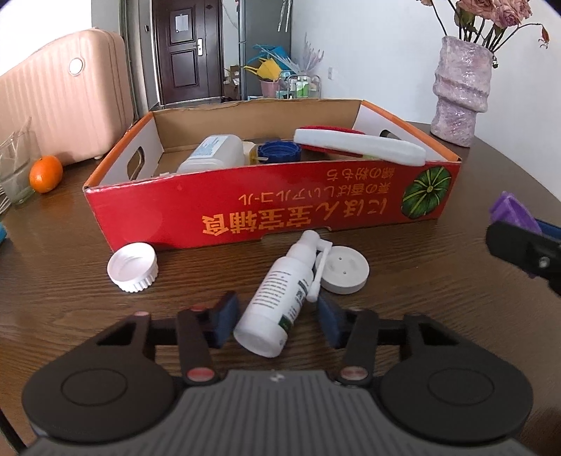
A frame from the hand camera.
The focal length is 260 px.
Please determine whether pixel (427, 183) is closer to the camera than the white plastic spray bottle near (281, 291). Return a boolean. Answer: False
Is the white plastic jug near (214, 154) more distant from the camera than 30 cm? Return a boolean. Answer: False
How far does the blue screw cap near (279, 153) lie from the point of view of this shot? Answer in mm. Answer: Somewhere near 304 mm.
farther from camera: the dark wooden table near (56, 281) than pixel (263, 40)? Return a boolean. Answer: False
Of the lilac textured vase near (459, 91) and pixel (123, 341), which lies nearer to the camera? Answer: Looks like pixel (123, 341).
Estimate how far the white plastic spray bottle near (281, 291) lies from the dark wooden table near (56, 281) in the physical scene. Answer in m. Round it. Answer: They're about 0.21 m apart.
